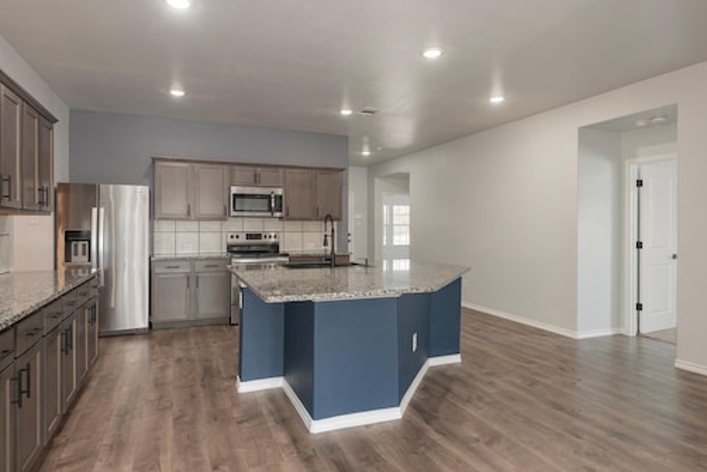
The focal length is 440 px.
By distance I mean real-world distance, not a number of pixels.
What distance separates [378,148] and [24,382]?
675 cm

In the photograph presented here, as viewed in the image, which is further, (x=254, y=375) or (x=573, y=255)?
(x=573, y=255)

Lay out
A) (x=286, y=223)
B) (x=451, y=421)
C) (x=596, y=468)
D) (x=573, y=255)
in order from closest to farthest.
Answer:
(x=596, y=468)
(x=451, y=421)
(x=573, y=255)
(x=286, y=223)

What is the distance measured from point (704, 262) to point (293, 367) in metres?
3.68

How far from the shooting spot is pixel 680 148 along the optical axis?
417cm

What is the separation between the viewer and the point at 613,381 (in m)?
3.84

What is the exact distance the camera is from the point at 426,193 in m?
8.13

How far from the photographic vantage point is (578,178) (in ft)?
17.1

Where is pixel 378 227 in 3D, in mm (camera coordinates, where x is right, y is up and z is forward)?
(568, 203, 10416)

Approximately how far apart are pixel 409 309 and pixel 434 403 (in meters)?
0.71

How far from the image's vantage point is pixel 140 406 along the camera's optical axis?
3.14 m

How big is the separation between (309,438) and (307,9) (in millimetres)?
2734

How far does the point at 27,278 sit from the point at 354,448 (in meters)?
2.65

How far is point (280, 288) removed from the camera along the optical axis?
2.77 metres

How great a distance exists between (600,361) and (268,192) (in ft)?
14.1

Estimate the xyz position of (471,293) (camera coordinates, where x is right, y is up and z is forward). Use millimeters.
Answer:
(1826, -899, 6961)

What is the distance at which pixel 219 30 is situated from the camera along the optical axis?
10.2 feet

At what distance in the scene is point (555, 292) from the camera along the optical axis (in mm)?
5499

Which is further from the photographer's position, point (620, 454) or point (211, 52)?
point (211, 52)

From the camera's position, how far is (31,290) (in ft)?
8.41

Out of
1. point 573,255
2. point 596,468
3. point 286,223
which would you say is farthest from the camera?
point 286,223

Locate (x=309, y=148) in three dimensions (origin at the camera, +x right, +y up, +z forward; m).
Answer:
(-0.67, 1.30, 6.48)

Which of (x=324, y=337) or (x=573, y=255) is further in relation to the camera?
(x=573, y=255)
